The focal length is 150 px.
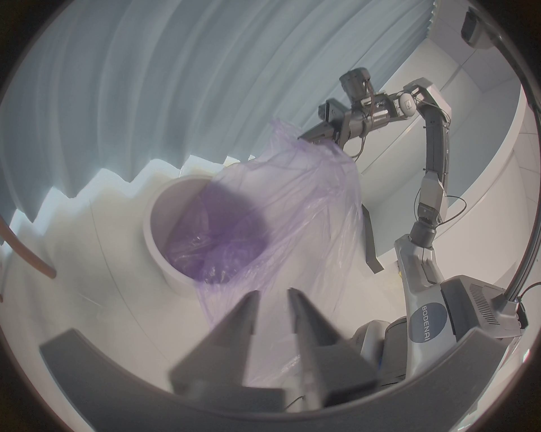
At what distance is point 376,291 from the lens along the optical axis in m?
0.853

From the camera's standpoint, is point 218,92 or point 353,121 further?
point 218,92

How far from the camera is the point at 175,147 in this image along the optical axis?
426mm

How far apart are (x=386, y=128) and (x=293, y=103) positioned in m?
1.412

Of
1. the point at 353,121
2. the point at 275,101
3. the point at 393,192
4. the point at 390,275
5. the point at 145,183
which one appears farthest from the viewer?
the point at 393,192

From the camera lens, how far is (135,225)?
341 mm

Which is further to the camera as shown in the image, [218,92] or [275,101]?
[275,101]

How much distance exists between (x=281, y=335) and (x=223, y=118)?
812mm

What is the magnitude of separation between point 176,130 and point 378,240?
61.82 inches

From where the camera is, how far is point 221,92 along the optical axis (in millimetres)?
418

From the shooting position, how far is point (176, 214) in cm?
27.1

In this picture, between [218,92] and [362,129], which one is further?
[218,92]

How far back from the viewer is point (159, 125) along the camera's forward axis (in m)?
0.357

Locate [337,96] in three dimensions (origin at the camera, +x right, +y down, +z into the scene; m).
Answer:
(0.486, -0.866, 0.802)

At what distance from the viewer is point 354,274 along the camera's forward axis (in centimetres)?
82.7

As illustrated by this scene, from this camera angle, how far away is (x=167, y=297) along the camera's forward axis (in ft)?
0.943

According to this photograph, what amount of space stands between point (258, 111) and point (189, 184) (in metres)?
0.564

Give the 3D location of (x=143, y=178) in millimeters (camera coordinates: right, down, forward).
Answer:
(-486, -146, 437)

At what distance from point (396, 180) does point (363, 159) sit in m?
0.497

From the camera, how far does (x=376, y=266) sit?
3.231ft

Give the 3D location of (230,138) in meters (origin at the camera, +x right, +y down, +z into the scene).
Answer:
(-0.178, -0.342, 0.581)

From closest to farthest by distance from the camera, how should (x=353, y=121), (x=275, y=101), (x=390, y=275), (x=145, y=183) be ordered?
(x=353, y=121) → (x=145, y=183) → (x=275, y=101) → (x=390, y=275)

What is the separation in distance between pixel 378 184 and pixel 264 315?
1938mm
